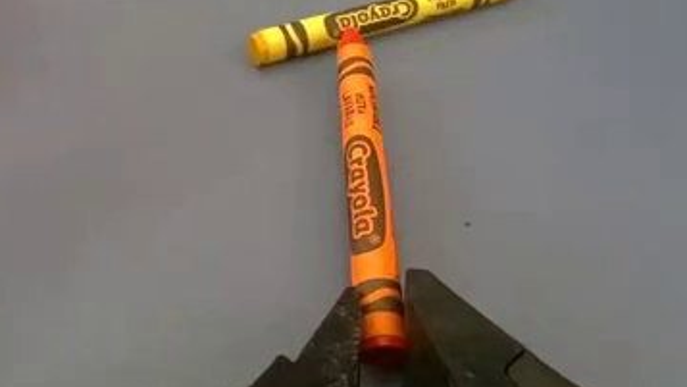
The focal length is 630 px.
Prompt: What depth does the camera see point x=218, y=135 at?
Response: About 0.144 meters.

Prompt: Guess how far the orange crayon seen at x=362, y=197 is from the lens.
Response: Close to 0.121 meters.

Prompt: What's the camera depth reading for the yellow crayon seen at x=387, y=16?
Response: About 0.170 meters.

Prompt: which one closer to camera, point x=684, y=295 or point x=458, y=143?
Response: It looks like point x=684, y=295 is nearer.

